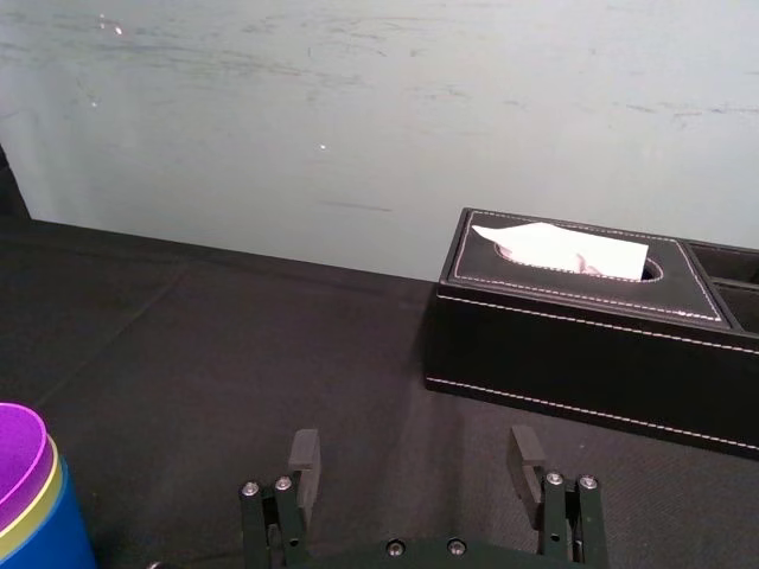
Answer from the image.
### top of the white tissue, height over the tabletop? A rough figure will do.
approximately 11 cm

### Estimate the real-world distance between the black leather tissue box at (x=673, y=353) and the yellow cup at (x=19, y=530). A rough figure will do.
approximately 33 cm

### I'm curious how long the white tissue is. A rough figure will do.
approximately 11 cm

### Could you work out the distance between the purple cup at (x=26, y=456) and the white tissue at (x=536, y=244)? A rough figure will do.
approximately 31 cm

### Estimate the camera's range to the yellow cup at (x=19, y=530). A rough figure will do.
approximately 16 cm

